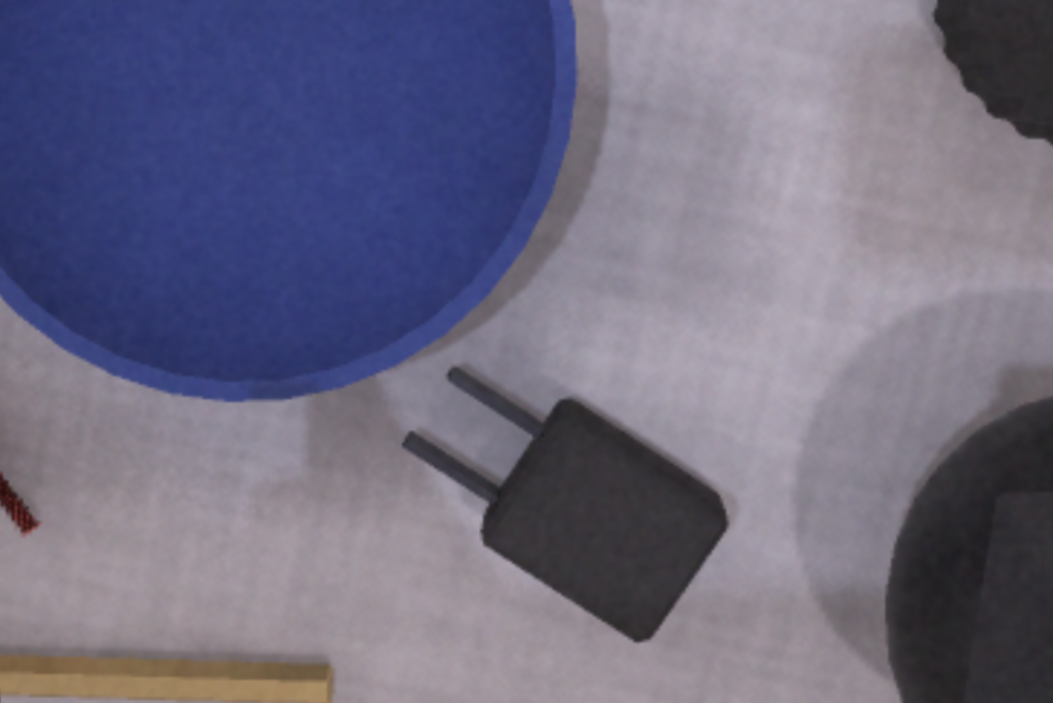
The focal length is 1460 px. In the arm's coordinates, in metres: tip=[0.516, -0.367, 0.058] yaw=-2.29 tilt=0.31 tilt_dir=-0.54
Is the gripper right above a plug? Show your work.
Plug: at (591, 513)
Going straight down, the gripper lands at: (521, 369)
Error right in the image ≈ 0.011 m
Error up in the image ≈ -0.019 m
Image right, in the arm's axes = (cos(yaw), sin(yaw)) = (cos(-2.29), sin(-2.29)) = (-0.659, -0.752)
Image up, in the arm's axes = (-sin(yaw), cos(yaw)) = (0.752, -0.659)
Move = error right × image right + error up × image up = 0.011 × (-0.659, -0.752) + (-0.019) × (0.752, -0.659) = (-0.022, 0.004) m
New position = tip + move = (0.516, -0.367) + (-0.022, 0.004) = (0.494, -0.363) m
Distance to move = √((-0.022)² + 0.004²) = 0.022 m
Lined up (within 0.02 m)? 0.022 ≥ 0.02, so no
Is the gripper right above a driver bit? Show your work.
Driver bit: at (166, 681)
Going straight down, the gripper lands at: (521, 369)
Error right in the image ≈ -0.057 m
Error up in the image ≈ -0.051 m
Image right, in the arm's axes = (cos(yaw), sin(yaw)) = (cos(-2.29), sin(-2.29)) = (-0.659, -0.752)
Image up, in the arm's axes = (-sin(yaw), cos(yaw)) = (0.752, -0.659)
Move = error right × image right + error up × image up = -0.057 × (-0.659, -0.752) + (-0.051) × (0.752, -0.659) = (-0.001, 0.076) m
New position = tip + move = (0.516, -0.367) + (-0.001, 0.076) = (0.515, -0.291) m
Distance to move = √((-0.001)² + 0.076²) = 0.076 m
Lined up (within 0.02 m)? 0.076 ≥ 0.02, so no
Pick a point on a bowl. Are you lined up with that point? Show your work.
Bowl: at (238, 56)
Going straight down, the gripper lands at: (521, 369)
Error right in the image ≈ -0.044 m
Error up in the image ≈ 0.050 m
Image right, in the arm's axes = (cos(yaw), sin(yaw)) = (cos(-2.29), sin(-2.29)) = (-0.659, -0.752)
Image up, in the arm's axes = (-sin(yaw), cos(yaw)) = (0.752, -0.659)
Move = error right × image right + error up × image up = -0.044 × (-0.659, -0.752) + 0.050 × (0.752, -0.659) = (0.067, 0.000) m
New position = tip + move = (0.516, -0.367) + (0.067, 0.000) = (0.583, -0.367) m
Distance to move = √(0.067² + 0.000²) = 0.067 m
Lined up (within 0.02 m)? 0.067 ≥ 0.02, so no
